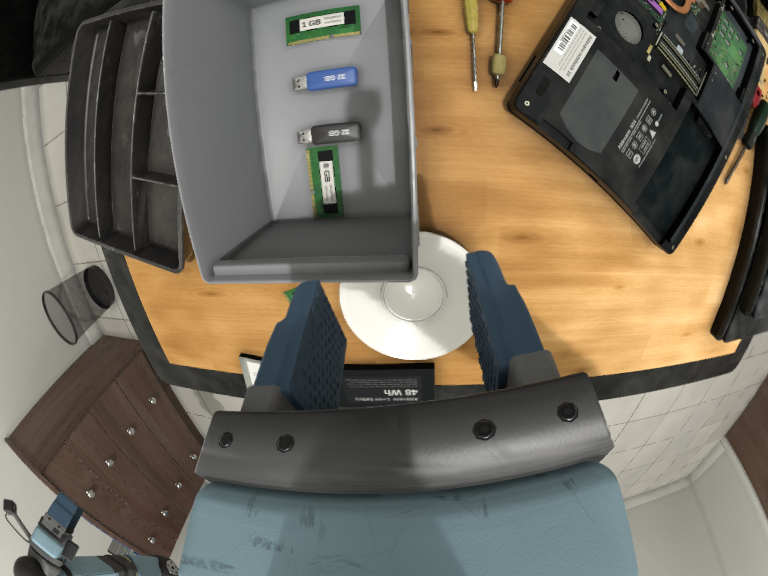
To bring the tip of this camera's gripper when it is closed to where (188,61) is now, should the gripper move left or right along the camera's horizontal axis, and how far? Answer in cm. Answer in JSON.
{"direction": "left", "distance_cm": 13.8}

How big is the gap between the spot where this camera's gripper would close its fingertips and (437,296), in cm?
19.9

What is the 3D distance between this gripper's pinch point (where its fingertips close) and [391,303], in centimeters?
20.2

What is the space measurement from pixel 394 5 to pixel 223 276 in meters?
0.262

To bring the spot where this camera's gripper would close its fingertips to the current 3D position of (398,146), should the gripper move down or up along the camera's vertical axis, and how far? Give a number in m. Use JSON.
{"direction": "up", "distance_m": 0.129}

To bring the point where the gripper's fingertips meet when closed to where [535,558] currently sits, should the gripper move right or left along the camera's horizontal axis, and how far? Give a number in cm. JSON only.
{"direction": "right", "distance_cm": 1.8}

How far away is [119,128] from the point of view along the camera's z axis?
257 mm

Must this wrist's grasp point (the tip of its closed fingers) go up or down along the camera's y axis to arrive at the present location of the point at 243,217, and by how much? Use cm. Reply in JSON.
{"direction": "up", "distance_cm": 6.6}

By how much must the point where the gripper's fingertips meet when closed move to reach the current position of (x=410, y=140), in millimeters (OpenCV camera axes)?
(7, -80, 16)

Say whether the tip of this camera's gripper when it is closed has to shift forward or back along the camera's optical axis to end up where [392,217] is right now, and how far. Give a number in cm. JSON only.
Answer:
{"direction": "forward", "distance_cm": 15.7}

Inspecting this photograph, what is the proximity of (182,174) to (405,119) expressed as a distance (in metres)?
0.182

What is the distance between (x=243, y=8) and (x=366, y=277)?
0.886 feet

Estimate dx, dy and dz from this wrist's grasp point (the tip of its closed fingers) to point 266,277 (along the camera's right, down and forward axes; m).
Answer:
(-0.083, -0.013, 0.066)

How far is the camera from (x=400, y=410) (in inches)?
2.54

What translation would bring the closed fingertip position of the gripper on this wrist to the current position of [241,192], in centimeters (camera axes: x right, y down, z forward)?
(-12.7, -8.6, 11.0)

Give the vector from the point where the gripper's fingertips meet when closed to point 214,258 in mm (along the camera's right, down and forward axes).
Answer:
(-131, -27, 79)

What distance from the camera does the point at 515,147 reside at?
0.250 m

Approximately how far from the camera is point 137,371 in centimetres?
106.3

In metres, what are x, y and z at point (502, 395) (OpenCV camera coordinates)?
(0.025, 0.023, 0.061)

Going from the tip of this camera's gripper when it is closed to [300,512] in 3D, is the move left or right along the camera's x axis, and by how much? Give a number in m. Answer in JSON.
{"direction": "left", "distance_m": 0.023}
